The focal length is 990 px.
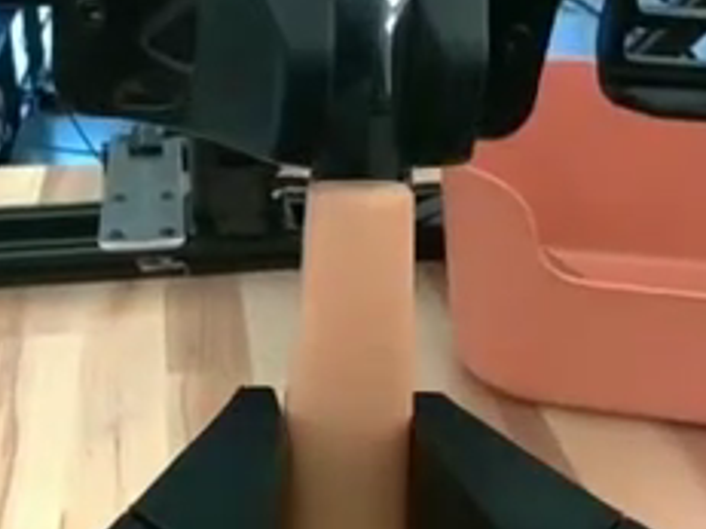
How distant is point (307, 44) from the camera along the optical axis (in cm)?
9.8

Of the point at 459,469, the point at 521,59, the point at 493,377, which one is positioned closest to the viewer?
the point at 459,469

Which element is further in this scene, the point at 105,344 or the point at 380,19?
the point at 105,344

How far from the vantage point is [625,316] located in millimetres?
429

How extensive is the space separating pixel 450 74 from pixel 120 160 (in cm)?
59.3

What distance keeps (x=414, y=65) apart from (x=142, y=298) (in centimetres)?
47.1

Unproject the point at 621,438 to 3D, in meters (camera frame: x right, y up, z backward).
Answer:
(0.118, -0.078, -0.454)

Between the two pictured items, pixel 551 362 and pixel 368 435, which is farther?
pixel 551 362

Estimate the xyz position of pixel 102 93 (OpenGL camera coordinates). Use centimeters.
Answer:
(-3.9, 2.6, -14.9)

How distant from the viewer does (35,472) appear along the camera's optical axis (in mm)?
414

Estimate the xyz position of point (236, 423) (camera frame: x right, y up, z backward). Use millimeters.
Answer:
(-11, -15, -95)

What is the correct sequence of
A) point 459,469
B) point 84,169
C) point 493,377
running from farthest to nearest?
point 84,169 → point 493,377 → point 459,469

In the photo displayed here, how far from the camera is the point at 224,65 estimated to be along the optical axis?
0.112m

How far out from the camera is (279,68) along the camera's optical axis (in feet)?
0.324

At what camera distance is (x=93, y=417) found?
0.451m

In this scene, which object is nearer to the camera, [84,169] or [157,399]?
[157,399]

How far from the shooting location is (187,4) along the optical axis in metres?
0.145

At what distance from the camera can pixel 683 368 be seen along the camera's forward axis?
44.0 centimetres

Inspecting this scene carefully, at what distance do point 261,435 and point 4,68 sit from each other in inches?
99.87

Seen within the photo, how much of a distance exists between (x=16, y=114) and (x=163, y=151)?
2.022 m

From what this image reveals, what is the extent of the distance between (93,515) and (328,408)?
0.324 meters

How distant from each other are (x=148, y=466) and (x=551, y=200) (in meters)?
0.279

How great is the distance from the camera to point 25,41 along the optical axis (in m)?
2.710
